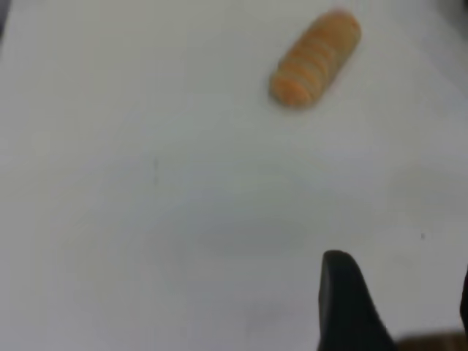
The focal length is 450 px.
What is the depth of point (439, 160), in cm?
50.3
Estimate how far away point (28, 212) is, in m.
0.49
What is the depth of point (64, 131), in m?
0.54
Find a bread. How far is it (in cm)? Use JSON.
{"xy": [316, 59], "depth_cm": 52.2}
